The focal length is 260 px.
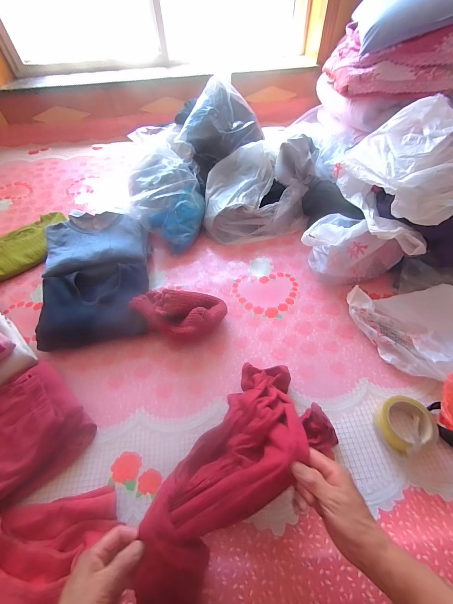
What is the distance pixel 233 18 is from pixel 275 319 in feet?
5.937

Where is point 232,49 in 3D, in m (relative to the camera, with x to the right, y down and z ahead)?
(0.035, -1.488, 1.526)

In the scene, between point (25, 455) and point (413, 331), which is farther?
point (413, 331)

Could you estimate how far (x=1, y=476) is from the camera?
46.9 centimetres

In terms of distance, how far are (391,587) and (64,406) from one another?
57.6 cm

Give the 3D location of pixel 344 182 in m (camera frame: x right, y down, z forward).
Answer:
(0.337, -0.343, 0.743)

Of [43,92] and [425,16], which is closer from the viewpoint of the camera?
[425,16]

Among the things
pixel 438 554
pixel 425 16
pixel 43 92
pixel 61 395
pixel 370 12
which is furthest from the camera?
pixel 43 92

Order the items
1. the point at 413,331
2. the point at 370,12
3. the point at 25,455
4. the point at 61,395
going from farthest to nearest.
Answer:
the point at 370,12 → the point at 413,331 → the point at 61,395 → the point at 25,455

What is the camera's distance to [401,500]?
1.541 ft

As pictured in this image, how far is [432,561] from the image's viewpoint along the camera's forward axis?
41.2cm

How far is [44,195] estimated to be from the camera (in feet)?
3.848

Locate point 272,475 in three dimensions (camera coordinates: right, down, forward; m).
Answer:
(0.062, 0.232, 0.347)

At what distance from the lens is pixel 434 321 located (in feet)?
2.036

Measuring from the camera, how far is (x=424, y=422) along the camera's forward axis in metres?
0.512

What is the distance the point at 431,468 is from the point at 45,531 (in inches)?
28.02

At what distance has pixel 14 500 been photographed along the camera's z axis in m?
0.461

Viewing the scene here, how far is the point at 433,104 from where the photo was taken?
0.646m

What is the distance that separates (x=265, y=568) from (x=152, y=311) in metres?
0.537

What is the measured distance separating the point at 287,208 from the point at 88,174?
39.99 inches

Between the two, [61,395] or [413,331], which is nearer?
[61,395]

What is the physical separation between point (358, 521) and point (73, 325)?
715 mm

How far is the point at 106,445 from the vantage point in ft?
1.760
